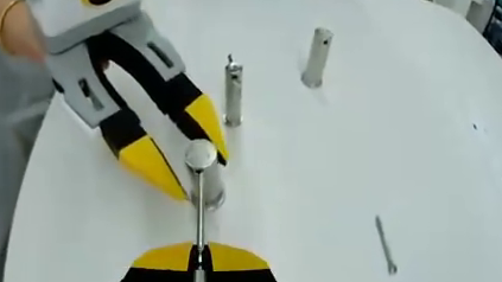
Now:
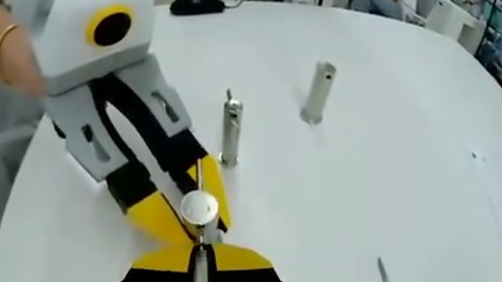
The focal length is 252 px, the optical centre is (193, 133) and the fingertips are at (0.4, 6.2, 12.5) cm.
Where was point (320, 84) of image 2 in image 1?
[318, 50]
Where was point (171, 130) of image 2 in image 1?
[167, 75]
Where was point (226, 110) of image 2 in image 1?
[227, 73]
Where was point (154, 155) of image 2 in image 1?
[154, 101]
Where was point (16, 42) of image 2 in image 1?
[17, 14]
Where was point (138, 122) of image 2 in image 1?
[137, 74]
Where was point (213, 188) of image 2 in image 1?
[211, 134]
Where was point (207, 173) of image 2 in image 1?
[204, 116]
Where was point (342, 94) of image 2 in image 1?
[342, 60]
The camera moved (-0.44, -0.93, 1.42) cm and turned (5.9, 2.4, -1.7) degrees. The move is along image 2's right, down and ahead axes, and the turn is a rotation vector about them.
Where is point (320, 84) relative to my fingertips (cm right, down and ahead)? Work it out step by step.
Same point in image 1: (318, 50)
Lens distortion: too large to triangulate
Estimated depth ≈ 21.2 cm
Right of the camera ≈ 11.8 cm
Down from the camera ≈ -4.6 cm
From the fingertips = (right, down, depth) − fingertips = (11.8, -4.6, 21.2) − (0.4, 6.2, 12.5) = (11.4, -10.8, 8.7) cm
Between the fingers? no
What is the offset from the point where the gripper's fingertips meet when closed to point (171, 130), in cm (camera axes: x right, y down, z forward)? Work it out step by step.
Same point in image 1: (167, 75)
Lens distortion: too large to triangulate
Estimated depth ≈ 15.7 cm
Right of the camera = (x − centre x) × depth ÷ focal length = (171 − 193) × 15.7 ÷ 252 = -1.4 cm
Down from the camera = (y − centre y) × depth ÷ focal length = (130 − 133) × 15.7 ÷ 252 = -0.2 cm
From the fingertips = (right, down, depth) − fingertips = (-1.4, -0.2, 15.7) − (0.4, 6.2, 12.5) = (-1.8, -6.4, 3.2) cm
Between the fingers? no
